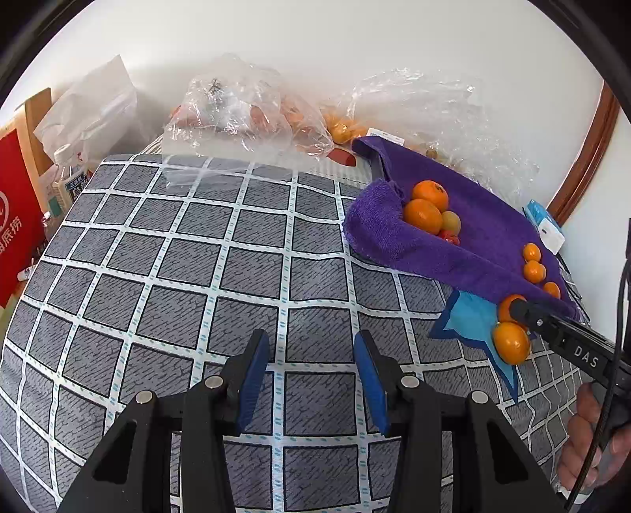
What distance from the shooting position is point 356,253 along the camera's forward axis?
177mm

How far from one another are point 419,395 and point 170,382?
108 millimetres

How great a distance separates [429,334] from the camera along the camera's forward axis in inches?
5.90

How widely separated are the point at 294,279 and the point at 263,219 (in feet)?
0.19

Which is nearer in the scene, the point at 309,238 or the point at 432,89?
the point at 309,238

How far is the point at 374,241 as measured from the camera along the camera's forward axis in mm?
170

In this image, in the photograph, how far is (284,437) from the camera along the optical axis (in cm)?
9.4

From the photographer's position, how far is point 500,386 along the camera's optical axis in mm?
131

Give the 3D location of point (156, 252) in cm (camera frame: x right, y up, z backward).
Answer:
(-10.3, 1.4, -13.7)

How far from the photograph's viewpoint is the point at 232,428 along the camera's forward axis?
0.198 feet

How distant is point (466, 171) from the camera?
0.32 m

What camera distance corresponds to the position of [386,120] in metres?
0.32

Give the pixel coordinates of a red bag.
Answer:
(16, 221)

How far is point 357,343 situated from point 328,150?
0.17 meters

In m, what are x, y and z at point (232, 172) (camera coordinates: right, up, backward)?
(-0.071, 0.091, -0.197)

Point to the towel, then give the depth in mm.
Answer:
(473, 233), 252 mm

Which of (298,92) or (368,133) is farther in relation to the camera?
(298,92)

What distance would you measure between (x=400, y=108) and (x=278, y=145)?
24.6 cm

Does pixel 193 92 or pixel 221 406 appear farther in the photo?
pixel 193 92
